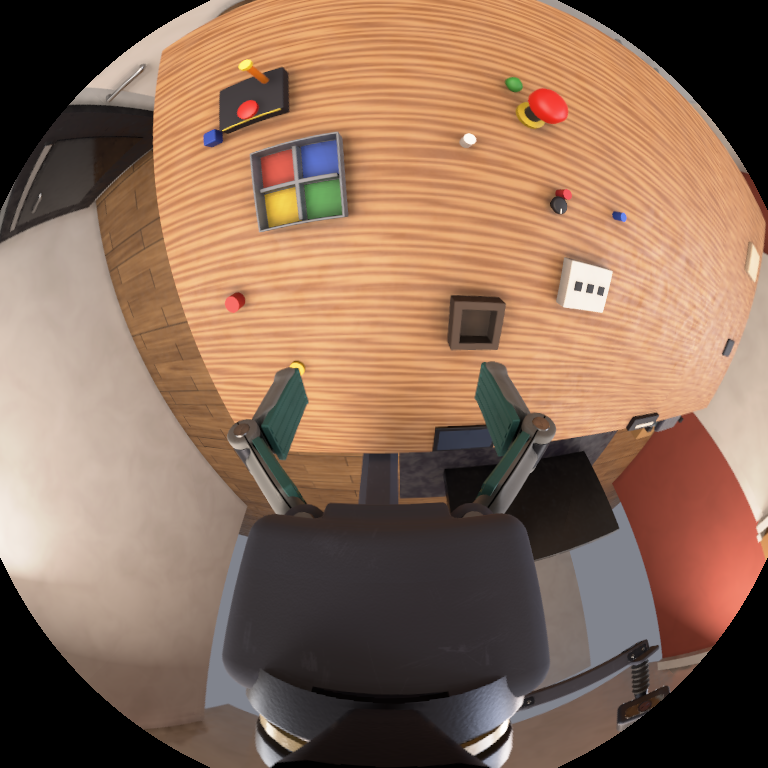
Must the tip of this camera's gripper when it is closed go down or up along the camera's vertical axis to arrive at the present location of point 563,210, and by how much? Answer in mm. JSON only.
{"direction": "up", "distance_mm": 245}

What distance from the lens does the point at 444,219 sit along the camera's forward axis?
0.29m

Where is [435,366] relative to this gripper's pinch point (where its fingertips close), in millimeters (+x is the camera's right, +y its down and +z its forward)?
(86, -29, 296)

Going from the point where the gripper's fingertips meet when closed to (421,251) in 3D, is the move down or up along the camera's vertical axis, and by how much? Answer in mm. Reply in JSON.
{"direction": "up", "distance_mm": 182}

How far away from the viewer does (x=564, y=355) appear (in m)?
0.41

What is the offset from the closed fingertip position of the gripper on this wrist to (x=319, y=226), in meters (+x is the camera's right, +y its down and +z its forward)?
(-0.092, -0.215, 0.159)

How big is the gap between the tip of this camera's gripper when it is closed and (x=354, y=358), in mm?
298

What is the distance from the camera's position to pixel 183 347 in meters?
1.25

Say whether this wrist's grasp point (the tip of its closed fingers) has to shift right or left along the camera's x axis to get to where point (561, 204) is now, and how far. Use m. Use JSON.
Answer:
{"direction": "right", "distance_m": 0.247}

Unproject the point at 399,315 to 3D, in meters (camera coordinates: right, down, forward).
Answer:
(0.024, -0.105, 0.378)

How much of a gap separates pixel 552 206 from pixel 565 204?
0.076 ft

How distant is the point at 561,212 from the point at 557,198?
2.1 centimetres

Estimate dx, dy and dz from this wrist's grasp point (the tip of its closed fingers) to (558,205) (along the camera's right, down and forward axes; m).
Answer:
(0.242, -0.249, 0.097)

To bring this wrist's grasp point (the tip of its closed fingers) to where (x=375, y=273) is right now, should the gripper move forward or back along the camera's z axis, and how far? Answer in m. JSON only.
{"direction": "forward", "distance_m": 0.202}

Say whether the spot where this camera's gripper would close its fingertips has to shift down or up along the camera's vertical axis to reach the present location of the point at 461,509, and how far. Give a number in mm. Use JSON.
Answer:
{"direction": "down", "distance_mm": 37}

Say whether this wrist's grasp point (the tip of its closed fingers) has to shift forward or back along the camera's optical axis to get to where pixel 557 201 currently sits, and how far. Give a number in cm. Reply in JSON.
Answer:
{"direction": "forward", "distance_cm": 9.4}

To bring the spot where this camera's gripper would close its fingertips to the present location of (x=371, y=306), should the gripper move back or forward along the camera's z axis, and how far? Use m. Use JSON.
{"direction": "forward", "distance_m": 0.233}

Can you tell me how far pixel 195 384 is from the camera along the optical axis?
4.709 ft

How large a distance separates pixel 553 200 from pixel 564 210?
0.02 metres

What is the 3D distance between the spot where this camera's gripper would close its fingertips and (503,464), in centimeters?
7.6
